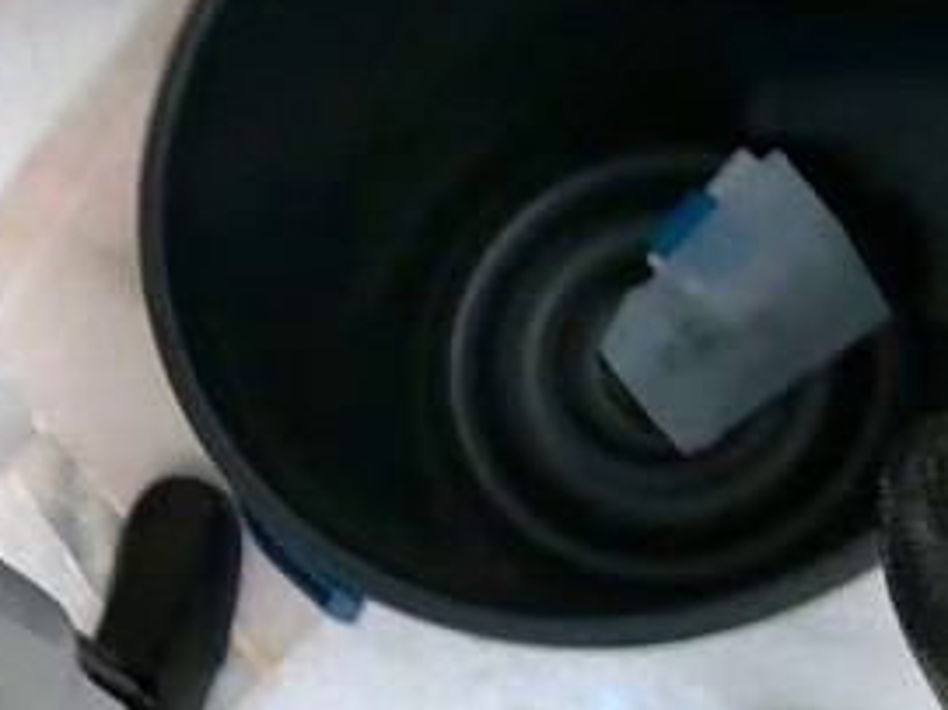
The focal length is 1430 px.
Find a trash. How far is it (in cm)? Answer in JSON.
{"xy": [764, 292], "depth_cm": 63.9}
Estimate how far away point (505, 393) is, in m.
0.680
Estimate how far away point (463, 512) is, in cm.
63.1
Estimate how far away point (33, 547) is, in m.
0.782
